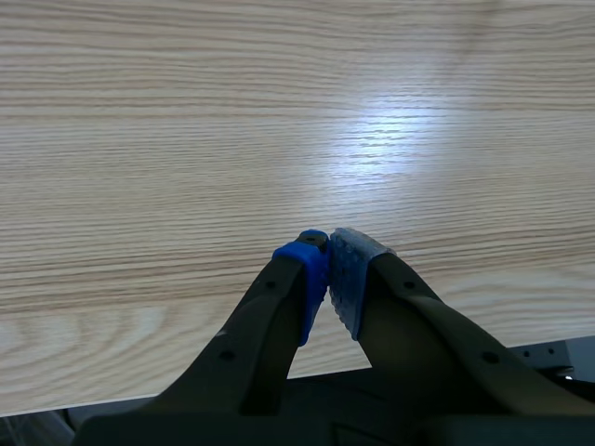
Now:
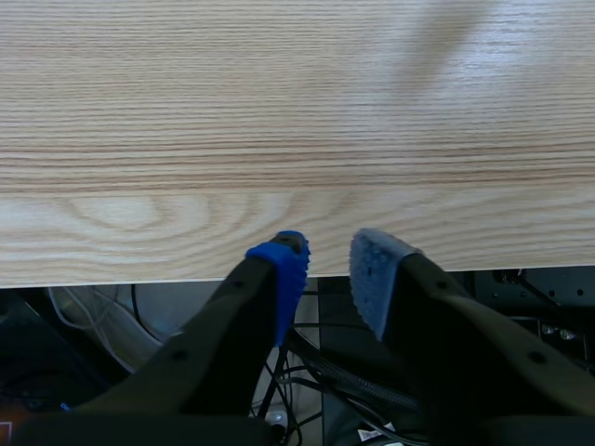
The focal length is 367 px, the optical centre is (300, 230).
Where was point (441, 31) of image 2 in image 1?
[306, 147]
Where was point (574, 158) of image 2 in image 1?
[432, 254]
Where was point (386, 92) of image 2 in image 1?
[258, 203]
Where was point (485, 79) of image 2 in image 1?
[348, 188]
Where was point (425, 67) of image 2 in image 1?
[293, 179]
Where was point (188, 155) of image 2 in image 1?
[59, 274]
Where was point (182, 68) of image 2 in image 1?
[59, 189]
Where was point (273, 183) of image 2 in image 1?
[147, 297]
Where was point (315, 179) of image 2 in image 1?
[190, 291]
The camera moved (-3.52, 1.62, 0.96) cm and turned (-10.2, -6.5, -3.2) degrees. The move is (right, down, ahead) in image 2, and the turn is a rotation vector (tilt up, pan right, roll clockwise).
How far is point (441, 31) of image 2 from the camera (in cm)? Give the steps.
In image 1: (306, 147)
Lens distortion: small
Without the rotation = (306, 147) rotated by (10.2, 6.5, 3.2) degrees = (356, 75)
Parallax in x = 356 - 441 = -85 px
Pixels from centre = 356 - 300 = 56 px
Depth = (focal length · move right - pixels from centre · move ahead) / parallax = (367 · (-3.52) - 56 · 0.96) / (-85) = (-1291.84 - 53.76) / (-85) = -1345.6 / (-85) = 15.8 cm
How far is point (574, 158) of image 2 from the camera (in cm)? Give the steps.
In image 1: (432, 254)
Lens distortion: small
Without the rotation = (432, 254) rotated by (10.2, 6.5, 3.2) degrees = (482, 197)
Parallax in x = 482 - 574 = -92 px
Pixels from centre = 482 - 300 = 182 px
Depth = (focal length · move right - pixels from centre · move ahead) / parallax = (367 · (-3.52) - 182 · 0.96) / (-92) = (-1291.84 - 174.72) / (-92) = -1466.56 / (-92) = 15.9 cm
